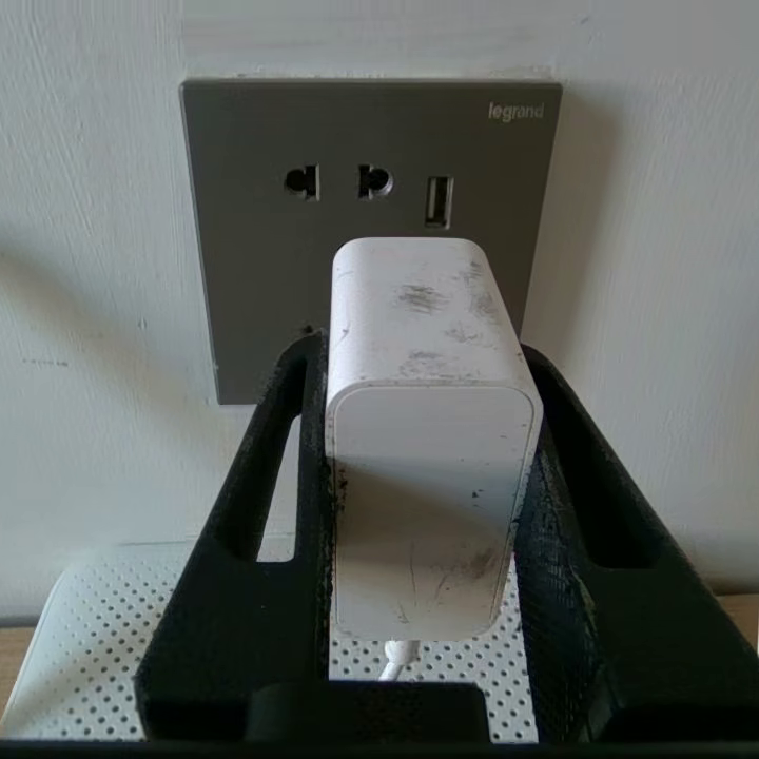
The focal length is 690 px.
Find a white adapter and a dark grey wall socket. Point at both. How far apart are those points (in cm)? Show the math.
White adapter: at (431, 444), depth ≈ 9.5 cm
Dark grey wall socket: at (371, 212), depth ≈ 17.1 cm
Offset in the image plane ≈ 5.1 cm
Depth offset = 17.1 − 9.5 = 7.6 cm
Straight-line distance = √(offset in the image plane² + depth offset²) = √(5.1² + 7.6²) = 9.2 cm
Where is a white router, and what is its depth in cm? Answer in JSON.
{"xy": [102, 634], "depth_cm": 21.6}
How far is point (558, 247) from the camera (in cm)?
18.7
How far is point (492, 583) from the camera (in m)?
0.111
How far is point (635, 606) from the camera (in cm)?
7.3
